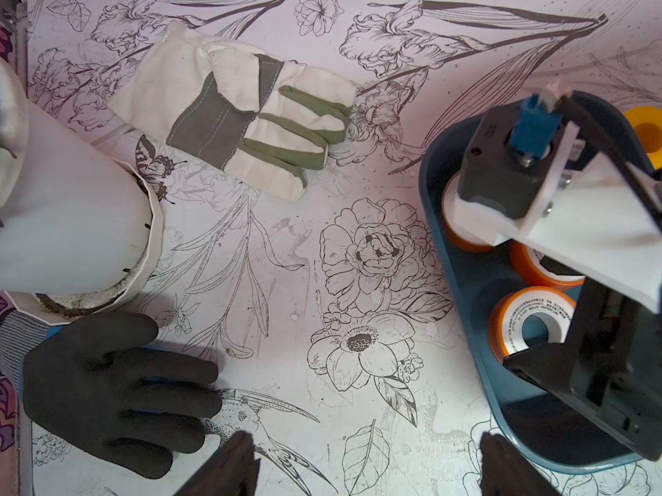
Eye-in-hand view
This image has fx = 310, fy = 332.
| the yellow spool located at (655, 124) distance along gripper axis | 23.7 centimeters |
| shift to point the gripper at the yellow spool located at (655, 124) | 25.1 centimeters to the right; 7.3 centimeters up |
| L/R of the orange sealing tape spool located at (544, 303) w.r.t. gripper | Right |
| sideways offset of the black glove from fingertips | 21.2 centimeters to the left |
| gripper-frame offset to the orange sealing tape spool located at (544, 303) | 14.2 centimeters to the right; 4.7 centimeters down; 15.4 centimeters forward |
